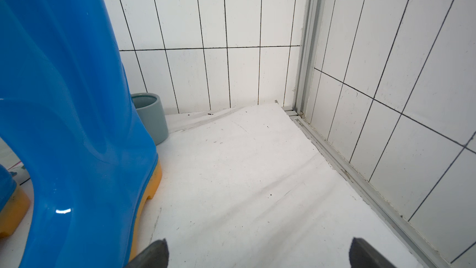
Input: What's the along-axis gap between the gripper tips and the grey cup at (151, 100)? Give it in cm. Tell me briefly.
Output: The grey cup is 28.6 cm ahead.
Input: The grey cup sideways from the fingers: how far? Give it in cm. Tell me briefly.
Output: Roughly 20.5 cm to the left.
